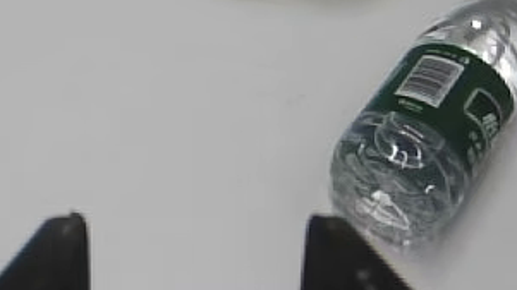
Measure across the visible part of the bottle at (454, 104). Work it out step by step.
Physical size ≈ 5.4 cm
Opposite edges: (397, 66), (497, 133)
Apparent size = √((497 - 397)² + (133 - 66)²) = 120 px
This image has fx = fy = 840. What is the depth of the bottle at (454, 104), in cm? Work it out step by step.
Depth = focal length × physical size / apparent size = 840 × 5.4 / 120 = 37.8 cm
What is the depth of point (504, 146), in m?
0.435
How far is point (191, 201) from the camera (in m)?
0.412
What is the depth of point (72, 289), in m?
0.102
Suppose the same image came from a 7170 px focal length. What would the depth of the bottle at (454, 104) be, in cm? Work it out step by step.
Depth = focal length × physical size / apparent size = 7170 × 5.4 / 120 = 322.6 cm
